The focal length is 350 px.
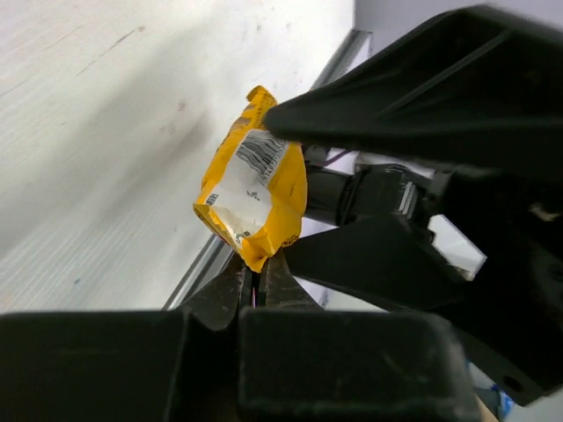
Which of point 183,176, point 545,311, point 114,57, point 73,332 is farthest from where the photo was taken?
point 183,176

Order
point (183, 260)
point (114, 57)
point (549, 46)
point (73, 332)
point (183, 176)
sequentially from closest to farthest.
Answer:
point (73, 332) → point (549, 46) → point (114, 57) → point (183, 176) → point (183, 260)

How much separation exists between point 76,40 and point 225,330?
5.47 inches

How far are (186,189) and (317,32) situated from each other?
0.231 m

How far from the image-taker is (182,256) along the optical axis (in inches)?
9.85

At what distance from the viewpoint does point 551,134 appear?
0.083m

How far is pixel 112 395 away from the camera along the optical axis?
0.030m

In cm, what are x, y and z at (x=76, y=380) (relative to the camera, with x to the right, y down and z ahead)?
(-1.8, 1.5, 3.0)

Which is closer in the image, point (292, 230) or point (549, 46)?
point (549, 46)

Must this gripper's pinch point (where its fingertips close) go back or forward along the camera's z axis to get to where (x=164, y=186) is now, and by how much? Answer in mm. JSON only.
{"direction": "forward", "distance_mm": 63}

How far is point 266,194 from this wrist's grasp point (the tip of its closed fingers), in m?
0.028

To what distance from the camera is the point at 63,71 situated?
0.138 metres

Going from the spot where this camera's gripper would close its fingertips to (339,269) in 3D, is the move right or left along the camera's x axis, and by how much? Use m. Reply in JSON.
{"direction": "right", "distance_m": 0.035}

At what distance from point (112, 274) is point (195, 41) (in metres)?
0.142

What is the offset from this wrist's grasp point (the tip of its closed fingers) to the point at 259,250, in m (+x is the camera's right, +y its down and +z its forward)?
(0.000, -0.004, -0.026)

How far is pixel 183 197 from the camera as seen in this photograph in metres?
0.232

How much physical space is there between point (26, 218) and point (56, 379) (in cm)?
13.9

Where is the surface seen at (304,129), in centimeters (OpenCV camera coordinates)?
(0.9, -2.6, 10.4)

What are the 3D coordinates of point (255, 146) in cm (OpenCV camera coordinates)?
(-0.8, -3.0, 15.0)

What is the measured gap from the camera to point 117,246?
0.625 feet

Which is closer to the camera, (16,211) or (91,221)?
(16,211)

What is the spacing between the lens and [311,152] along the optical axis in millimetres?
308

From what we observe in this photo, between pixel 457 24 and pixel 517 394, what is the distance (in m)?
0.141

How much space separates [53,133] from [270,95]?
104mm

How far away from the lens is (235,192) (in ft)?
0.428

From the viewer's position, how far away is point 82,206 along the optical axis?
0.163m

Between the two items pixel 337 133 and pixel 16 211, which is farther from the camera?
pixel 16 211
